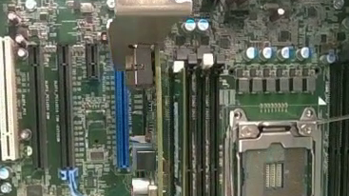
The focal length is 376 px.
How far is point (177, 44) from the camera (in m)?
0.275
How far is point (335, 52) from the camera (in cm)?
28.2
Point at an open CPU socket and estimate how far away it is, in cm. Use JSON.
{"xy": [274, 170], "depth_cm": 28.5}
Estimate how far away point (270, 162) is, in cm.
28.4
